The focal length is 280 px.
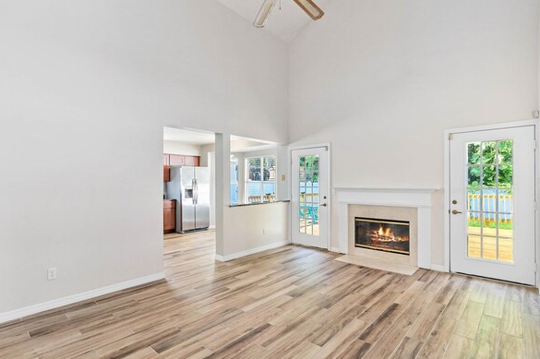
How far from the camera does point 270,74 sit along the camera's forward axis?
572 centimetres

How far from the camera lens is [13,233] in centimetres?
290

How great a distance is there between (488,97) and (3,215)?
5858 millimetres

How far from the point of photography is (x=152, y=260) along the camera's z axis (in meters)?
3.92

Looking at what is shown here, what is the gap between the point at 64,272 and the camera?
3.20 metres

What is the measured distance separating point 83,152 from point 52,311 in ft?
5.73

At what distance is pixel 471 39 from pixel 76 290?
601 centimetres

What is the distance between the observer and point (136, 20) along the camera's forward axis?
378 centimetres

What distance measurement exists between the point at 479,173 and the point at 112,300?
5000 millimetres

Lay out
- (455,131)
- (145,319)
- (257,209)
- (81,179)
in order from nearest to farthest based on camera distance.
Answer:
(145,319), (81,179), (455,131), (257,209)

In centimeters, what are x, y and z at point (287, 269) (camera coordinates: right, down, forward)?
(27, 138, 428)

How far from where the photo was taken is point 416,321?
2.68m

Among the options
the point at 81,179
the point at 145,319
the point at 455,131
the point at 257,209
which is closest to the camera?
the point at 145,319

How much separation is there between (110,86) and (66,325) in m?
2.69

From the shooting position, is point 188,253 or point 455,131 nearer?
point 455,131

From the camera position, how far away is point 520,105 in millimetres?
3532

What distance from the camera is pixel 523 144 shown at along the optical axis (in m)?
3.51

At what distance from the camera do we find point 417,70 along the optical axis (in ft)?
14.2

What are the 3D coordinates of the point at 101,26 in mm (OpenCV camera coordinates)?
(-2055, -1867, 3482)

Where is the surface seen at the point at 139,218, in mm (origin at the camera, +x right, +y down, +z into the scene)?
(-1740, 520, 3805)

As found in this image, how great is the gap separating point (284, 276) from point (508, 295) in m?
2.69

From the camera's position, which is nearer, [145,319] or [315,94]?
[145,319]

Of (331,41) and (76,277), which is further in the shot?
(331,41)
